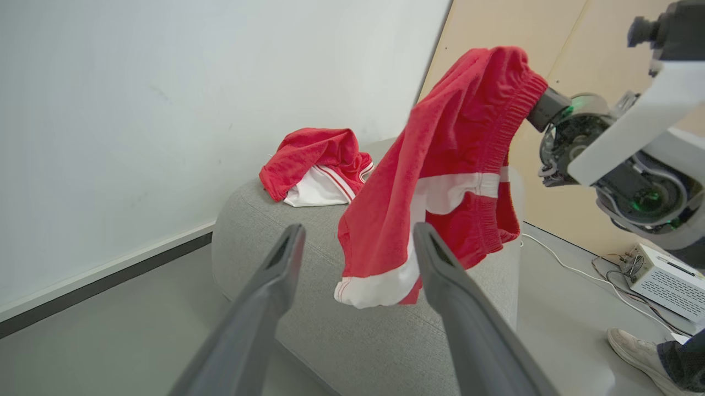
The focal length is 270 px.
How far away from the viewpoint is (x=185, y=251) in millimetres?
752

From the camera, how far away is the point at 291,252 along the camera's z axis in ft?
0.316

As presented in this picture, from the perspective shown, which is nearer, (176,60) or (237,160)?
(176,60)

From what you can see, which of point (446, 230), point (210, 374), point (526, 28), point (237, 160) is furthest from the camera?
point (526, 28)

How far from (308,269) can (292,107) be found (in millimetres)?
599

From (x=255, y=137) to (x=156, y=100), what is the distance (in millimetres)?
279

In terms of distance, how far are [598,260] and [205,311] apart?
1.722m

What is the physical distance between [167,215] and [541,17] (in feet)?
5.025

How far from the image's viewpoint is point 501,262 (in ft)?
1.594

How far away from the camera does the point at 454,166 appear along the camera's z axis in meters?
0.226

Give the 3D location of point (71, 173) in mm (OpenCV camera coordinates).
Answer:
(-506, -67, 460)

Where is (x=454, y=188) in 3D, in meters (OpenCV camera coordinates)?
(0.086, -0.019, 0.228)

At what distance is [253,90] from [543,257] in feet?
4.612

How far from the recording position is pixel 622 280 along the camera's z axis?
1193mm

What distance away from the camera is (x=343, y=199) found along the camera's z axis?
19.65 inches

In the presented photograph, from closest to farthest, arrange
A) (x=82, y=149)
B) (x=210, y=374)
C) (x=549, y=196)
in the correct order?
(x=210, y=374)
(x=82, y=149)
(x=549, y=196)

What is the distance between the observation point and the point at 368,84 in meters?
1.132

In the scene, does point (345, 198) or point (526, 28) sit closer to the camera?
point (345, 198)

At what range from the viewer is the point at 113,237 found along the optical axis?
574 millimetres

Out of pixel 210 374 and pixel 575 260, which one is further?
pixel 575 260

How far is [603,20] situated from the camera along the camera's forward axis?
957 millimetres

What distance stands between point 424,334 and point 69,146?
657mm

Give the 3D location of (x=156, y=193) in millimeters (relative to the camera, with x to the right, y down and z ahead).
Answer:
(-456, -38, 612)
